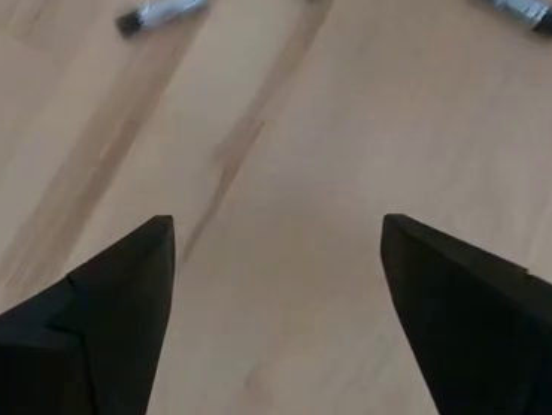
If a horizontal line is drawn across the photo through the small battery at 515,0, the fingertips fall below it.
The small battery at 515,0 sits 17.1 centimetres from the gripper's fingertips.
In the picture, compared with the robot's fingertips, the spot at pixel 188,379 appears lower.
